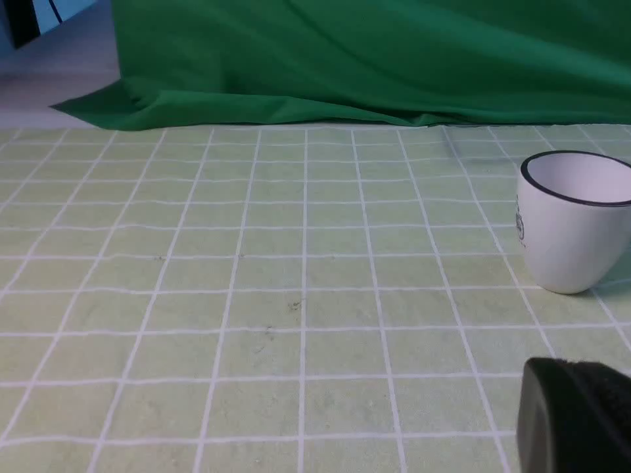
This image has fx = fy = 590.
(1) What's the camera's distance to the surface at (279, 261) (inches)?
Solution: That's 16.4 inches.
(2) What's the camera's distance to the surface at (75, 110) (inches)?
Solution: That's 25.8 inches.
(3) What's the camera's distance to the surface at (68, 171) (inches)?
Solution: That's 21.3 inches.
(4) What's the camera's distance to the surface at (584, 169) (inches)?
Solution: That's 15.1 inches.
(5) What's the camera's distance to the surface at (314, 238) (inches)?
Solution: That's 17.4 inches.
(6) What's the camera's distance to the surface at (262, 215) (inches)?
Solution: That's 18.5 inches.
